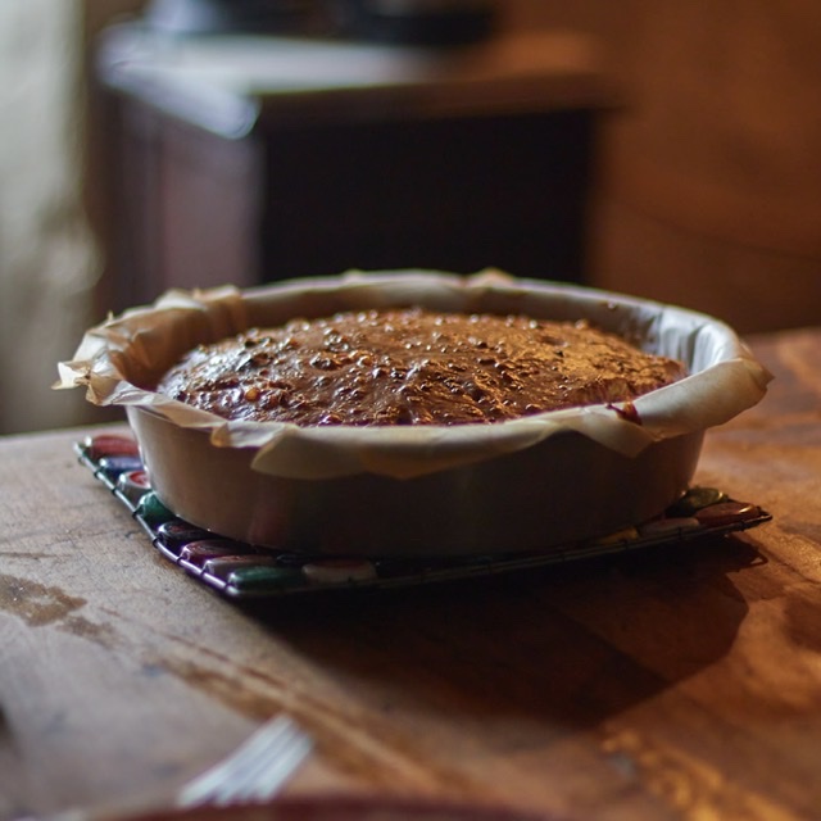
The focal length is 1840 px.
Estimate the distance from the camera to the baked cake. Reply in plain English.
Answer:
The camera sees the baked cake at a depth of 76.1 centimetres.
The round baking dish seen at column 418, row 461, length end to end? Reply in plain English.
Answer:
Along its longest axis, the round baking dish seen at column 418, row 461 measures 26.9 centimetres.
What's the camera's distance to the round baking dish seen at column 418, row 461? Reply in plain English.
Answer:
The depth of the round baking dish seen at column 418, row 461 is 67.3 centimetres.
